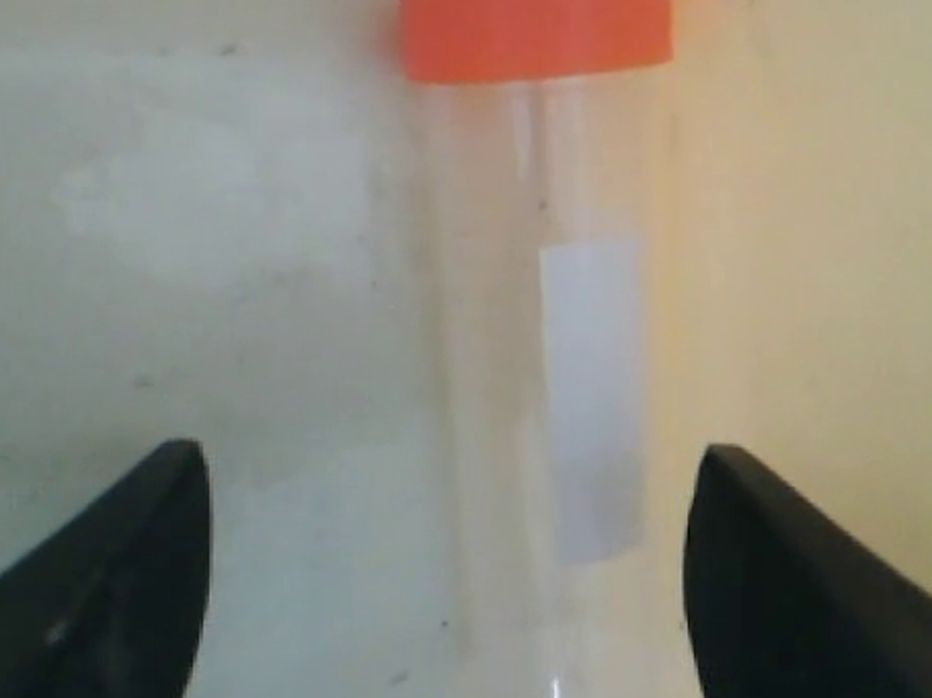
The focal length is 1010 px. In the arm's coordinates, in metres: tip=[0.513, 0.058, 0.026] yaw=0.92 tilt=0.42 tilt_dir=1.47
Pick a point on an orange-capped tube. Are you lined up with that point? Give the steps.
Orange-capped tube: pixel (551, 577)
Spot straight below the gripper: (392, 444)
Gap right in the picture ≈ 0.025 m
Gap up in the picture ≈ -0.023 m
Picture right, in the arm's axes = (cos(yaw), sin(yaw)) = (cos(0.92), sin(0.92)) = (0.606, 0.796)
Picture up, in the arm's axes = (-sin(yaw), cos(yaw)) = (-0.796, 0.606)
Move = gap right × picture right + gap up × picture up = 0.025 × (0.606, 0.796) + (-0.023) × (-0.796, 0.606) = (0.033, 0.006) m
Target = tip + move = (0.513, 0.058) + (0.033, 0.006) = (0.546, 0.064) m
Distance to move = √(0.033² + 0.006²) = 0.034 m
Lined up (within 0.02 m)? 0.034 ≥ 0.02, so no
